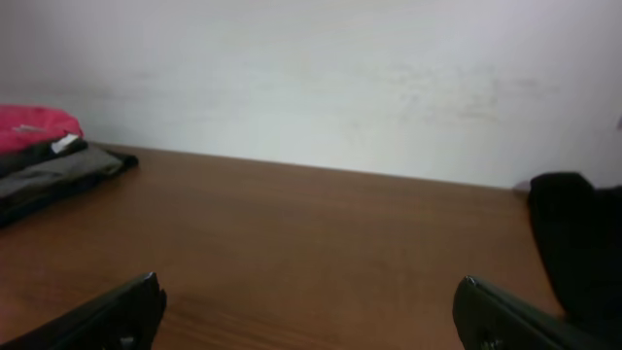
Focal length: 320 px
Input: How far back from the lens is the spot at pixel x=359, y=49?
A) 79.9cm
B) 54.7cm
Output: B)
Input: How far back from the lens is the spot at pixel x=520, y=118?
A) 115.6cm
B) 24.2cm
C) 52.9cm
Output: C)
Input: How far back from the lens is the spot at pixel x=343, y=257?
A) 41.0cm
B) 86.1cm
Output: A)
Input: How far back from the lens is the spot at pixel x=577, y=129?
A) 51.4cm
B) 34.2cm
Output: A)
